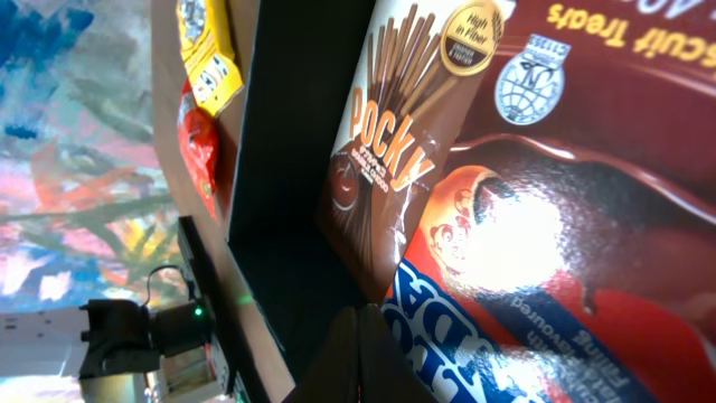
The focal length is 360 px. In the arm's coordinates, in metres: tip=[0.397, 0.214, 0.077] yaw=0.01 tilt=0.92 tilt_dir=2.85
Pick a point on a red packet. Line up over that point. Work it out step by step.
Red packet: at (195, 124)
Where the gripper would land: (481, 279)
Error right in the image ≈ -0.409 m
Error up in the image ≈ 0.060 m
Image right, in the arm's axes = (cos(yaw), sin(yaw)) = (cos(0.01), sin(0.01)) = (1.000, 0.010)
Image up, in the arm's axes = (-sin(yaw), cos(yaw)) = (-0.010, 1.000)
Move = error right × image right + error up × image up = -0.409 × (1.000, 0.010) + 0.060 × (-0.010, 1.000) = (-0.410, 0.056) m
New position = tip + move = (0.397, 0.214) + (-0.410, 0.056) = (-0.013, 0.270) m
Length of the move = √((-0.410)² + 0.056²) = 0.414 m
Already lined up (within 0.02 m)? 0.414 ≥ 0.02, so no
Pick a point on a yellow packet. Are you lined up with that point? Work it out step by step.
Yellow packet: at (205, 38)
Where the gripper would land: (481, 279)
Error right in the image ≈ -0.358 m
Error up in the image ≈ 0.151 m
Image right, in the arm's axes = (cos(yaw), sin(yaw)) = (cos(0.01), sin(0.01)) = (1.000, 0.010)
Image up, in the arm's axes = (-sin(yaw), cos(yaw)) = (-0.010, 1.000)
Move = error right × image right + error up × image up = -0.358 × (1.000, 0.010) + 0.151 × (-0.010, 1.000) = (-0.360, 0.147) m
New position = tip + move = (0.397, 0.214) + (-0.360, 0.147) = (0.037, 0.361) m
Length of the move = √((-0.360)² + 0.147²) = 0.389 m
Lined up (within 0.02 m)? 0.389 ≥ 0.02, so no
